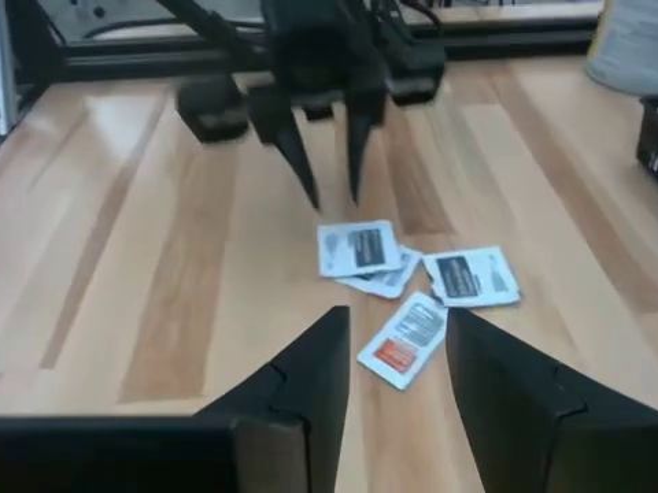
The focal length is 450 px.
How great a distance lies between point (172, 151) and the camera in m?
0.424

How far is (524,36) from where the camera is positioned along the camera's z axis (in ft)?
1.733

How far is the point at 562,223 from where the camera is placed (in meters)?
0.326

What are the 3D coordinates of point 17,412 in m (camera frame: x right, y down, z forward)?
(-0.171, 0.091, 0.253)

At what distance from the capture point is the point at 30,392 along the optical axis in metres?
0.260

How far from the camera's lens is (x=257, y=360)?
10.41 inches

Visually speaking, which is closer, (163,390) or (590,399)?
(590,399)

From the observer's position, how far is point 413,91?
1.064 feet

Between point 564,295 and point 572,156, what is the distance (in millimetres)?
165

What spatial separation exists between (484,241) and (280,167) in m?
0.186

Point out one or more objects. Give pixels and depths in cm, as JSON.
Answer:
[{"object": "red-marked packet", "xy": [403, 340], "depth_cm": 26.6}]

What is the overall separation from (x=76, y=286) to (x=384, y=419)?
0.227m

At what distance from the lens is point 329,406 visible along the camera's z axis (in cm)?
7.5

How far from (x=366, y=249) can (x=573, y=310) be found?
0.465 feet

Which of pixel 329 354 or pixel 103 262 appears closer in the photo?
pixel 329 354

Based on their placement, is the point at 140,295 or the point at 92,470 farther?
the point at 140,295

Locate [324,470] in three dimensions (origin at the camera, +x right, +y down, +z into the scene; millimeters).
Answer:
(-1, 37, 73)

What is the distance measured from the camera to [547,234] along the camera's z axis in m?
0.320
